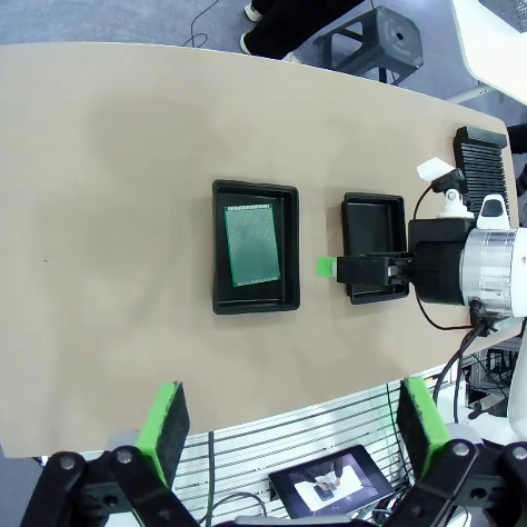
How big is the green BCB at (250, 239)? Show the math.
Physical size ≈ 11.7 cm
Opposite edges: (247, 206), (256, 282)
Size in the image = √((256 − 247)² + (282 − 206)²) = 77 px
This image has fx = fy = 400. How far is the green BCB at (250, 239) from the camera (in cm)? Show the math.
Depth = focal length × physical size / size in the image = 400 × 11.7 / 77 = 60.8 cm
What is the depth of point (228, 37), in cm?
148.8
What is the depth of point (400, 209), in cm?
72.1
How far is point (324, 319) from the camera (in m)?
0.67
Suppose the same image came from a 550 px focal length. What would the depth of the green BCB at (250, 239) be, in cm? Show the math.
Depth = focal length × physical size / size in the image = 550 × 11.7 / 77 = 83.6 cm
